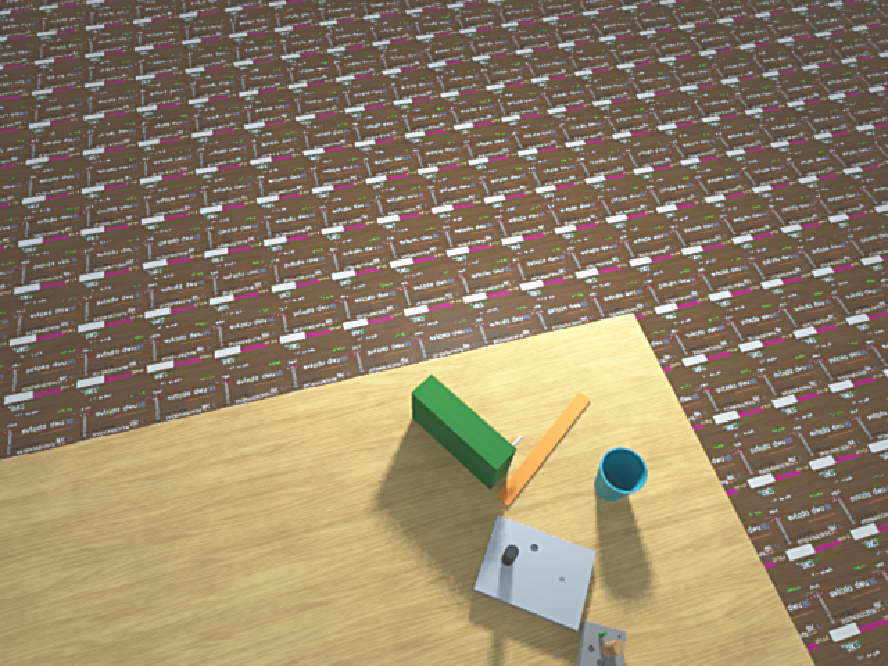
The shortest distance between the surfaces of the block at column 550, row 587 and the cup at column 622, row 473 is 89mm.
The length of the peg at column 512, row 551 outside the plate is 57mm.
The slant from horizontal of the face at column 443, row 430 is 89 degrees.
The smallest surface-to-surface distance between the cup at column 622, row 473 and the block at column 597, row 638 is 187mm.
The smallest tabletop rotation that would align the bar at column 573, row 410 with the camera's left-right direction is 50 degrees.
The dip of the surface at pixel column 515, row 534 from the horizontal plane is 0 degrees.
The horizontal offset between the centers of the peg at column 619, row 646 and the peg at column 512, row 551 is 183mm.
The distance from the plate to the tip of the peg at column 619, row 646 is 60mm.
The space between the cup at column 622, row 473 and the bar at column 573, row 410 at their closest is 83mm.
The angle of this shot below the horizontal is 59 degrees.
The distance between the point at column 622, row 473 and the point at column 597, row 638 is 258mm.
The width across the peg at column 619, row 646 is 18mm.
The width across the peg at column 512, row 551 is 20mm.
